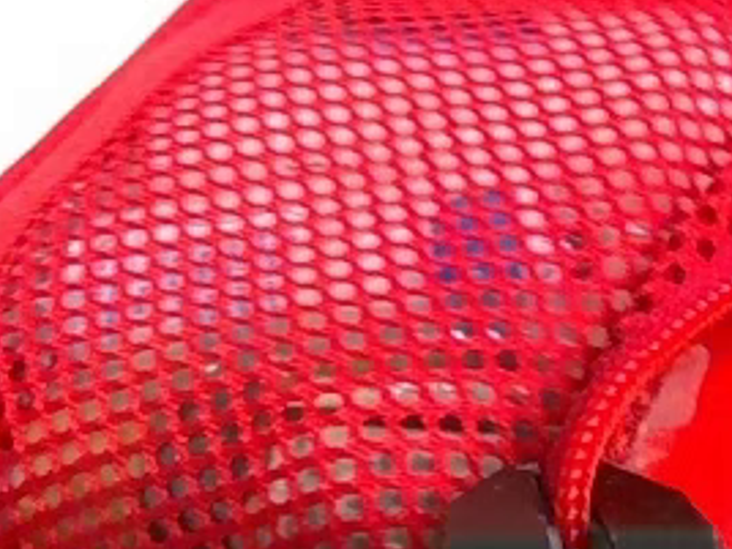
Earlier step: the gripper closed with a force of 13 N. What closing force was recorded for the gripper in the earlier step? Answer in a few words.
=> 13 N
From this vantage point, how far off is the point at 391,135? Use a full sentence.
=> The point at 391,135 is at a depth of 123 mm.
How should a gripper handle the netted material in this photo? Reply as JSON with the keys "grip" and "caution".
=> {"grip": "pinch a fold gently", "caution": "avoid snagging or tearing the holes"}
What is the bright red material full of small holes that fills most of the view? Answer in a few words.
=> Mesh fabric
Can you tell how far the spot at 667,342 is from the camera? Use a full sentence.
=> The picture puts the spot at 667,342 at a depth of 101 mm.
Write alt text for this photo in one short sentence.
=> Close-up of red mesh with pale and blue patches showing through it, and dark shapes at the bottom edge.
